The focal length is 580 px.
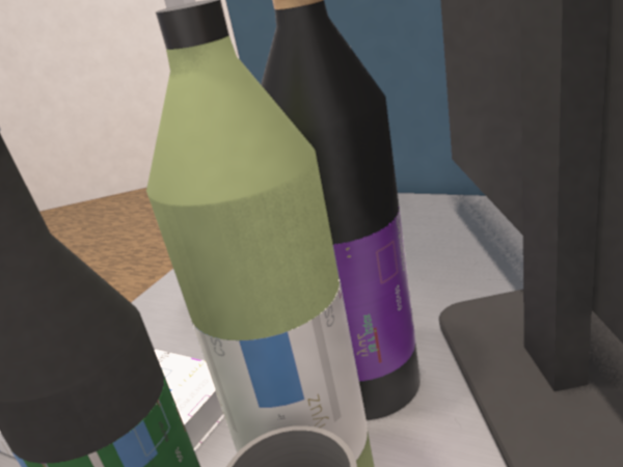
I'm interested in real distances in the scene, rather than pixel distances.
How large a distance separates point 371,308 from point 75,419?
0.21 m

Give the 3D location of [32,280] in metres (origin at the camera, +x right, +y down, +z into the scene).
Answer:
(-0.112, 0.019, 0.237)

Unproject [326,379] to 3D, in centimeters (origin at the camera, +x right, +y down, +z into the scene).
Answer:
(0.9, 8.2, 32.3)

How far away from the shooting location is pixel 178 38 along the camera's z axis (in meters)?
0.26

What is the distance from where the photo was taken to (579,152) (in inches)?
13.42

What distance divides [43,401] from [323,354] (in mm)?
141

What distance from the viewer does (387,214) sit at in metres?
0.38

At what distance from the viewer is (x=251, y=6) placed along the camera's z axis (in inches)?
31.51

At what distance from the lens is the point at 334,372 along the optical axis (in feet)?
1.07

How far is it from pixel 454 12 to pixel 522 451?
40.9 centimetres

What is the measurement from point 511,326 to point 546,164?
0.607ft

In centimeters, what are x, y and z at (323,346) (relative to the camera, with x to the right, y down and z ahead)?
(0.7, 6.1, 31.5)

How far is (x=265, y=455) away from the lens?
31.0cm

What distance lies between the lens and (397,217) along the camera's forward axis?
39.6cm

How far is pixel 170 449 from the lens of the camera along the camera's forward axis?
0.933ft

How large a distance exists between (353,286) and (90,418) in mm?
192

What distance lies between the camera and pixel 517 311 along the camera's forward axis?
51.3 cm
